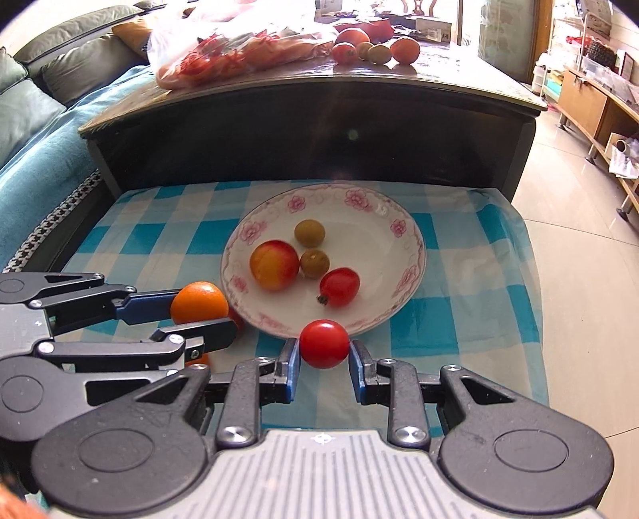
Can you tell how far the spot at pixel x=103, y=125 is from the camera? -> about 290 millimetres
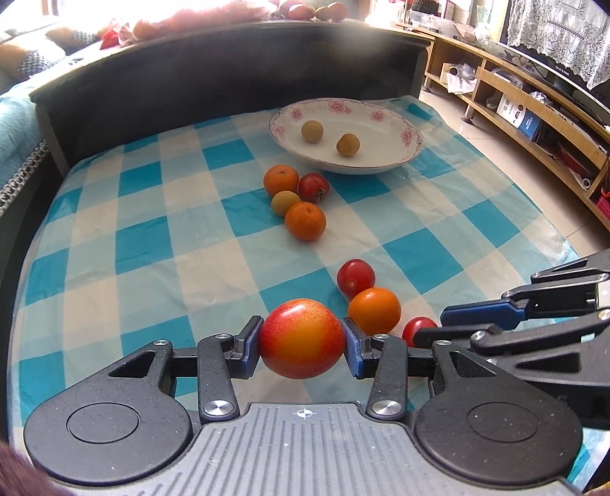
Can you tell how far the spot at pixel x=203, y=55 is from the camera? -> about 280 millimetres
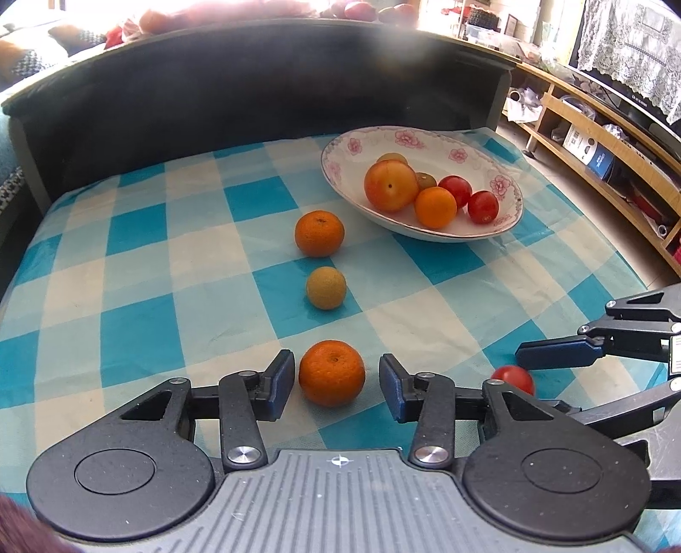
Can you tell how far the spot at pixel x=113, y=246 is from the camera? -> about 201 millimetres
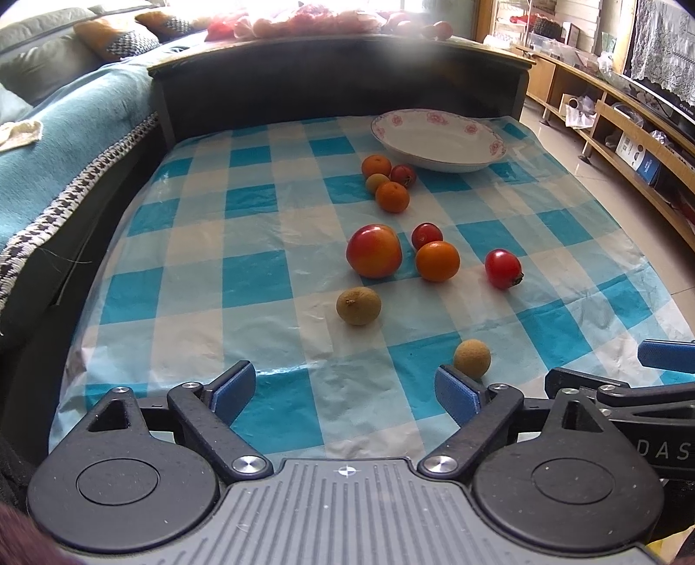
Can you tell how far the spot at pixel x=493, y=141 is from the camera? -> about 367 millimetres
